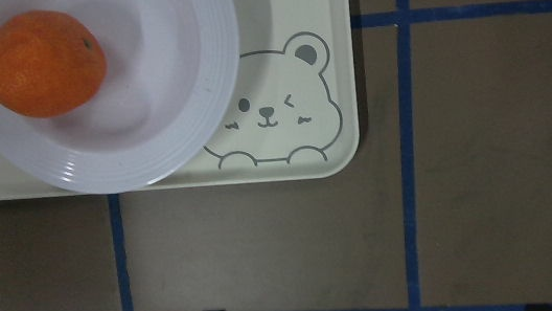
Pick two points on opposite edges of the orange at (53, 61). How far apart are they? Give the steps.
Actual span: about 7.2 cm
Endpoints: (53, 12), (53, 115)
Span in pixels = 115 - 12 = 103 px
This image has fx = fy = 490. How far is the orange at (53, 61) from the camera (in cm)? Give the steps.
Depth = focal length * actual span / span in pixels = 490 * 7.2 / 103 = 34.3 cm
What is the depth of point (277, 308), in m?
0.40
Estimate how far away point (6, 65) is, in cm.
31.2
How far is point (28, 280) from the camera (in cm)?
41.4
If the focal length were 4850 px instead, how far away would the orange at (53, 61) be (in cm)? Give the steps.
Depth = focal length * actual span / span in pixels = 4850 * 7.2 / 103 = 339.0 cm
